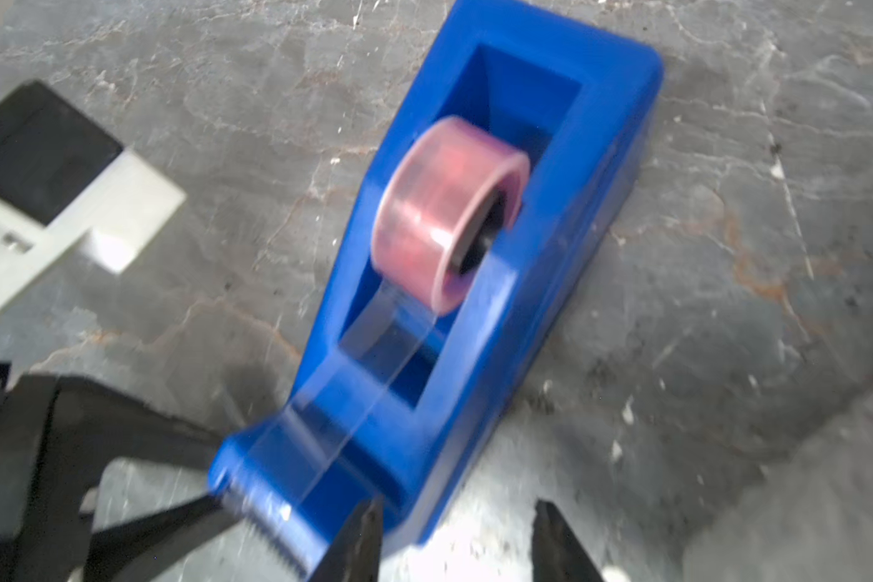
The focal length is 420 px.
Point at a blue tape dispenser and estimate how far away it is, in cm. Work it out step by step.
Location: (486, 268)
Edges: (295, 563), (581, 23)
Span in the image = sqrt((581 - 295)^2 + (563 - 23)^2) = 611 px
Actual span: about 14.1 cm
Distance from the camera = focal length * actual span / span in the image = 420 * 14.1 / 611 = 9.7 cm
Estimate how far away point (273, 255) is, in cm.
19.6
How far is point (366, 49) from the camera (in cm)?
20.2
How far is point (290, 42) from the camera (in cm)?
21.6
